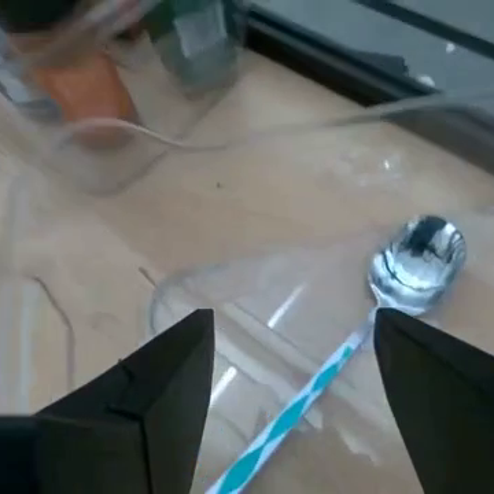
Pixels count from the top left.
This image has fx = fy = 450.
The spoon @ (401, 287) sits 11.8 cm from the gripper's fingertips.
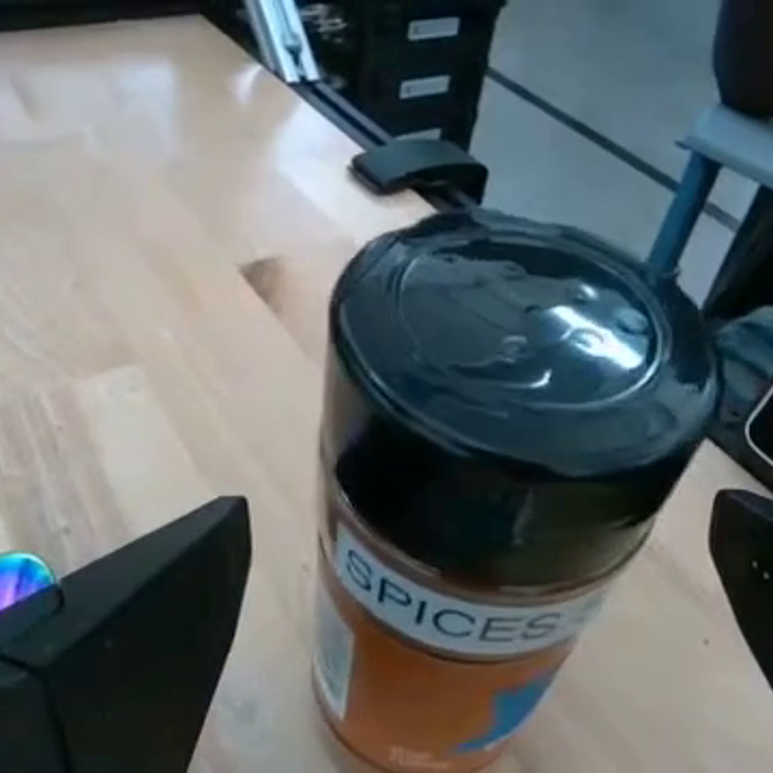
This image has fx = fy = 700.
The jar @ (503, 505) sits 3.9 cm from the gripper's fingertips.
